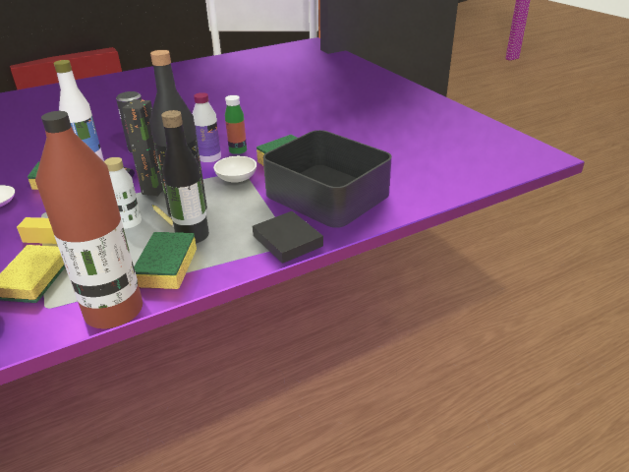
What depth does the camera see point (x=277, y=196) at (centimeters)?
107.9 cm
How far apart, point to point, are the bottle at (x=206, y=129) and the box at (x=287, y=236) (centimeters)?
38.3 cm
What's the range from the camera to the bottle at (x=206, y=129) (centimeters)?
119.2 cm
